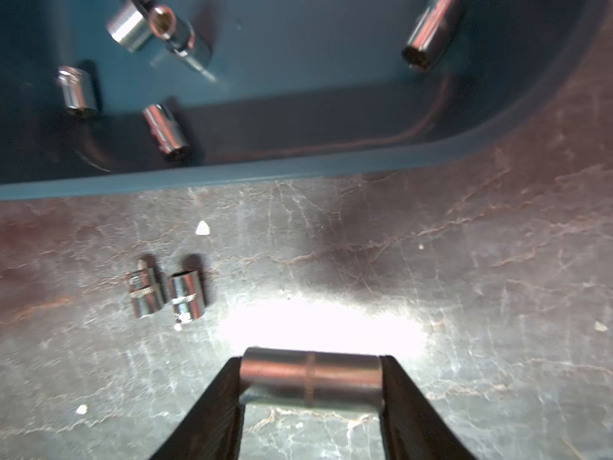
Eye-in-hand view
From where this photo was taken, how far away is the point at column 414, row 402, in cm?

approximately 7.1 centimetres

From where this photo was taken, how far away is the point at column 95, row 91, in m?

approximately 0.153 metres

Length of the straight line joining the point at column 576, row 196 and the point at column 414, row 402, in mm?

approximately 131 millimetres

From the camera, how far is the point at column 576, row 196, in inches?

approximately 5.0 inches

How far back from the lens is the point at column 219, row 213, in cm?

approximately 15.5 centimetres

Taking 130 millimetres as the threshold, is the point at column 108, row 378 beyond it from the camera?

yes

